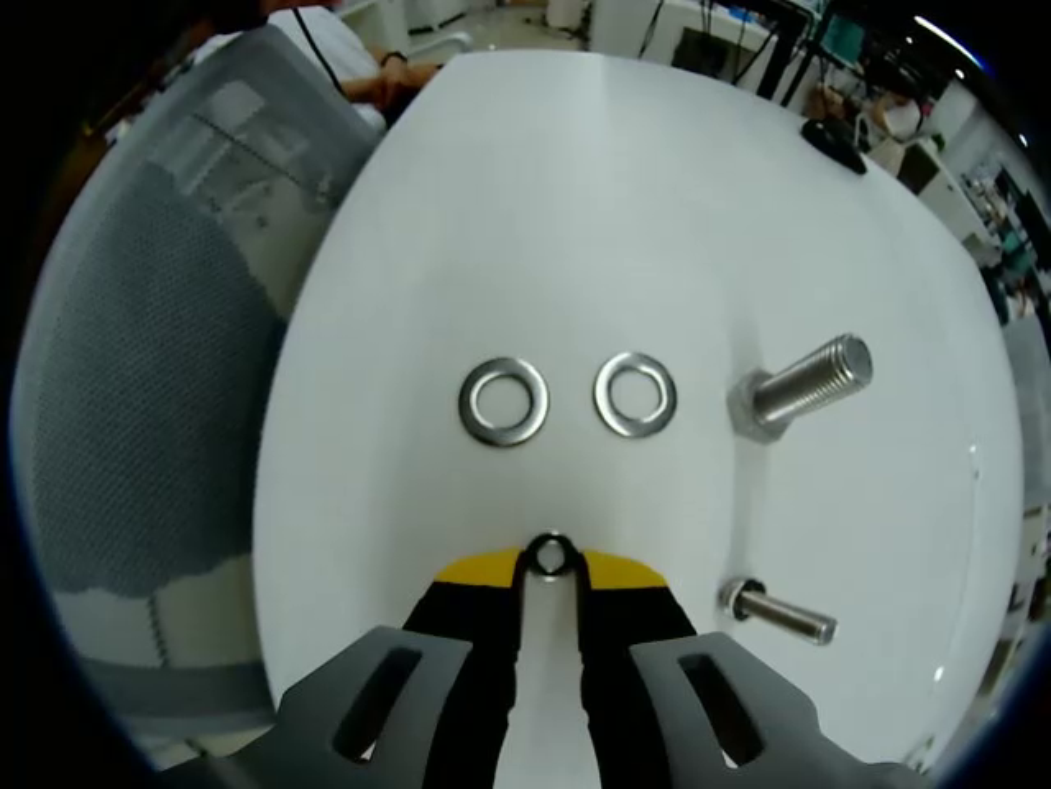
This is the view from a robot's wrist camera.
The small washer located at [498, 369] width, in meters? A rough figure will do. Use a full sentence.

The small washer located at [498, 369] is approximately 0.04 meters in width.

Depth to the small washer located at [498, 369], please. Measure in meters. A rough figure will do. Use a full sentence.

The range from the camera to the small washer located at [498, 369] is 0.14 meters.

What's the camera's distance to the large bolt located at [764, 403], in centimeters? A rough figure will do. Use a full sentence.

The distance between the lens and the large bolt located at [764, 403] is 12 centimeters.

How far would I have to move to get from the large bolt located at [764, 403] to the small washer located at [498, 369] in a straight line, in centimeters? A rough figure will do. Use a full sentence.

A straight line from the large bolt located at [764, 403] to the small washer located at [498, 369] would be 11 centimeters long.

